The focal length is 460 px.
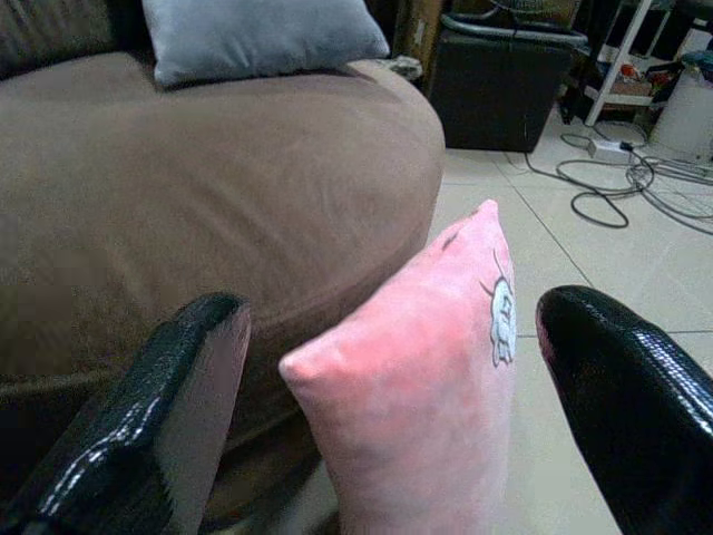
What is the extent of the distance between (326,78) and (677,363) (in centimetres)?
55.2

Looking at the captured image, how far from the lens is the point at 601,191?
4.274 feet

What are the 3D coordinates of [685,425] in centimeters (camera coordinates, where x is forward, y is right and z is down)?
(6.0, 4.3, 2.1)

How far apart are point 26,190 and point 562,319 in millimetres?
369

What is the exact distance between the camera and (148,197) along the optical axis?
327mm

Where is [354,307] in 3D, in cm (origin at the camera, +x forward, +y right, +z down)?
(35.7, -0.4, 3.1)

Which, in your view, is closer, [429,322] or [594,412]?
[594,412]

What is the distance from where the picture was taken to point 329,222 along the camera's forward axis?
0.361m

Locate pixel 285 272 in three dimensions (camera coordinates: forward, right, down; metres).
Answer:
(0.324, -0.053, 0.004)

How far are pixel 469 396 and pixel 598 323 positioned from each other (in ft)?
0.972

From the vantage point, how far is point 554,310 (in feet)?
0.311

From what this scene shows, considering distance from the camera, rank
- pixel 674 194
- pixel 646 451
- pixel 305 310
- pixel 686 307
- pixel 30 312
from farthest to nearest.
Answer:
pixel 674 194 > pixel 686 307 > pixel 305 310 > pixel 30 312 > pixel 646 451

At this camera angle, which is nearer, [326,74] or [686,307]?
[326,74]

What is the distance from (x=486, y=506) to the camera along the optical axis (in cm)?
43.2

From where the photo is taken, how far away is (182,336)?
74 mm

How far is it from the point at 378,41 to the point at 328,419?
18.37 inches

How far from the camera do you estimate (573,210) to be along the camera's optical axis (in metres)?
1.195

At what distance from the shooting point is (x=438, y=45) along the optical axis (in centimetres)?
121.8

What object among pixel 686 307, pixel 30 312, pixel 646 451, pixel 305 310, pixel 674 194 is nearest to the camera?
pixel 646 451

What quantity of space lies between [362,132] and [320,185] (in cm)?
11.6

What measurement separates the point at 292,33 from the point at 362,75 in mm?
129

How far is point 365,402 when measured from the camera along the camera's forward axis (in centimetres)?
29.8

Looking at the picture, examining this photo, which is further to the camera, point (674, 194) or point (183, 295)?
point (674, 194)
